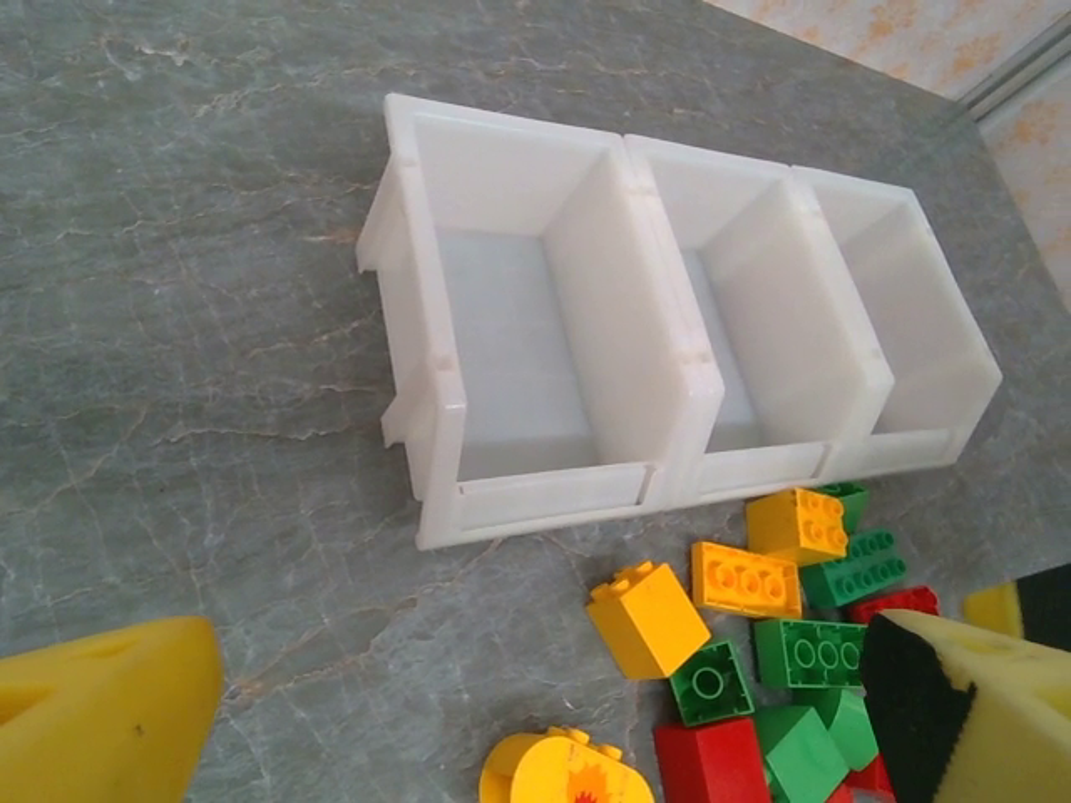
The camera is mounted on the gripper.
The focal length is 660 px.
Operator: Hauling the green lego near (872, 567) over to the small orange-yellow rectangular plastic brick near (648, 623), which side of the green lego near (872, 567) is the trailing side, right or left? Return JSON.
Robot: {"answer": "right"}
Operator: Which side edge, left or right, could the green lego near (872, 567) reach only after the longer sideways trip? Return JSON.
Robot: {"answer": "left"}
